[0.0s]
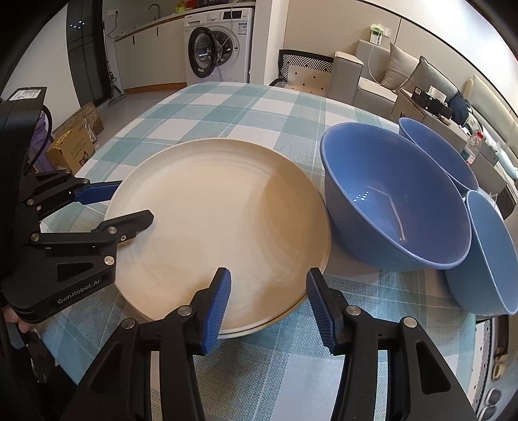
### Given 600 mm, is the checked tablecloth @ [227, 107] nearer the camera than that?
yes

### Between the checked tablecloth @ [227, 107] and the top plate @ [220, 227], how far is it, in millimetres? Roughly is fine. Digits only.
303

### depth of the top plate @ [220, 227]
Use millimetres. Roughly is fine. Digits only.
174

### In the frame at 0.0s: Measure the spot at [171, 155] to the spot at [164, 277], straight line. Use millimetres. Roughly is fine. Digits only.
133

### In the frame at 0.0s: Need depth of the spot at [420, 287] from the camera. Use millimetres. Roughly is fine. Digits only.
169

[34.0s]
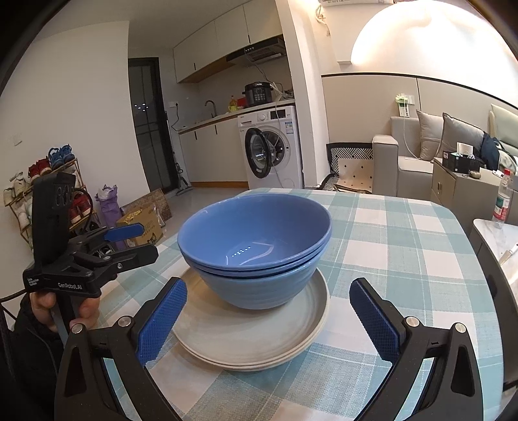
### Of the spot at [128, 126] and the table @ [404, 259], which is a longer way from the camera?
spot at [128, 126]

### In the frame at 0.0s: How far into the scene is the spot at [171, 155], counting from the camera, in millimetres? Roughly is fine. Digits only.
194

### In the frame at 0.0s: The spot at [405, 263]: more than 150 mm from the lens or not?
no

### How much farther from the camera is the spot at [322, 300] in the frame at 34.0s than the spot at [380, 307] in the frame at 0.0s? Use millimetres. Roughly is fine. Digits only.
53

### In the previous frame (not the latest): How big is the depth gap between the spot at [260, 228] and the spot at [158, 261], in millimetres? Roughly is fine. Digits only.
30

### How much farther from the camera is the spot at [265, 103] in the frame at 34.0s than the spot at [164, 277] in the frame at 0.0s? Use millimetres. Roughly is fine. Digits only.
1554

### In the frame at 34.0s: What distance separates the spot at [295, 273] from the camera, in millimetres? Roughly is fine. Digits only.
159

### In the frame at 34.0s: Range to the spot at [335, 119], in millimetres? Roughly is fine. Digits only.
1816

